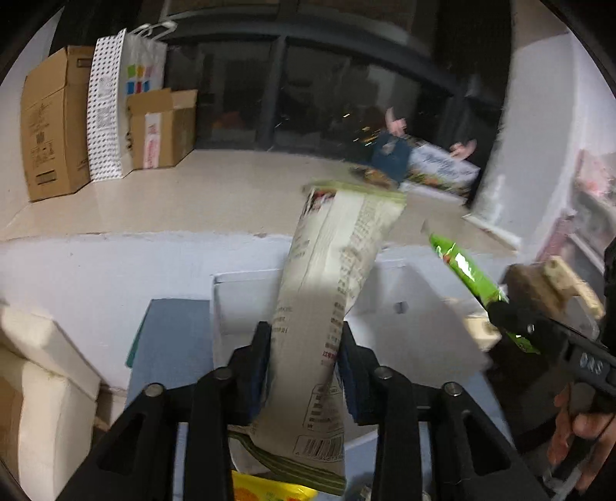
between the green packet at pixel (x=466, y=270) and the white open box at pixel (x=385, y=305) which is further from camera the white open box
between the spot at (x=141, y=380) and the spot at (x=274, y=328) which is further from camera the spot at (x=141, y=380)
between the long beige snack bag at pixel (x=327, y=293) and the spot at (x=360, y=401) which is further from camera the long beige snack bag at pixel (x=327, y=293)
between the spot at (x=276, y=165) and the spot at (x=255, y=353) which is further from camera the spot at (x=276, y=165)
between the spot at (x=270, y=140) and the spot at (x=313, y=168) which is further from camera the spot at (x=270, y=140)
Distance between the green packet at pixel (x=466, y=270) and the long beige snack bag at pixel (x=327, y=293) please about 7 in
